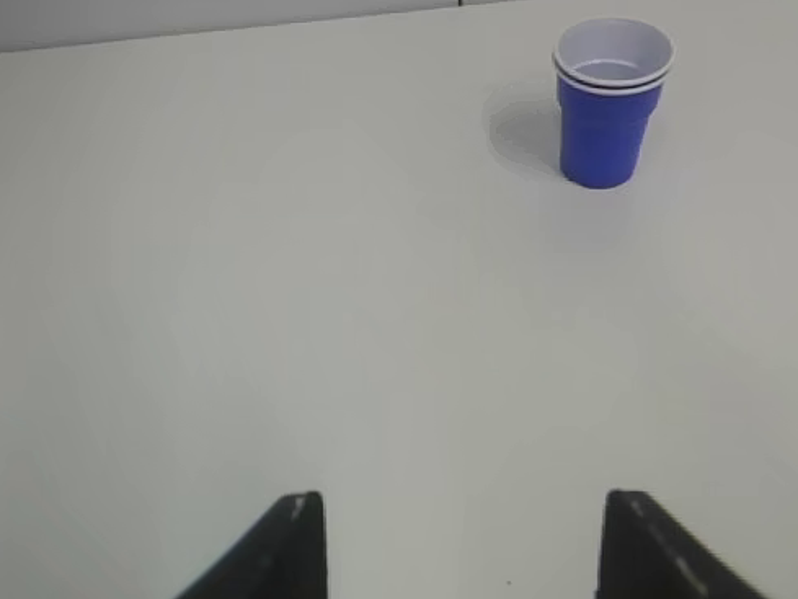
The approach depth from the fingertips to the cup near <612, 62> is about 41 cm.
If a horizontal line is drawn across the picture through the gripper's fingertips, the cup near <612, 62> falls above it.
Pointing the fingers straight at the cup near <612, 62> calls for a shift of 9 cm right and 5 cm up.
